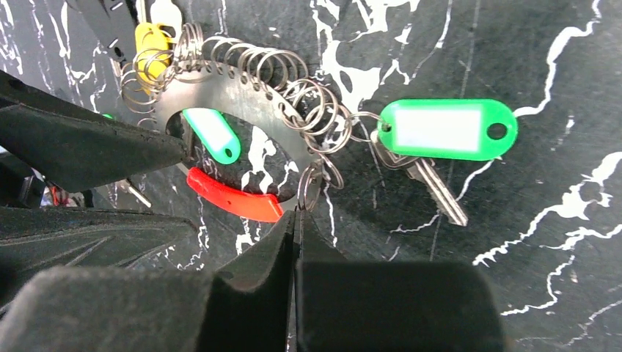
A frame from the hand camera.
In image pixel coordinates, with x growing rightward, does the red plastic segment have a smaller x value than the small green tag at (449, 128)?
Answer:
Yes.
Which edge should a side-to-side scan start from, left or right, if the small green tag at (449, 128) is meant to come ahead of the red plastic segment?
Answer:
Right.
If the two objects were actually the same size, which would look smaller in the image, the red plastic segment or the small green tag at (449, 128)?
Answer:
The red plastic segment.
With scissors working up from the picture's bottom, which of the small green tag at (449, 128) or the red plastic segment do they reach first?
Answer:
The red plastic segment.
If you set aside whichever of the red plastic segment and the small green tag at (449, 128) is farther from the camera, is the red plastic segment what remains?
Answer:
No.
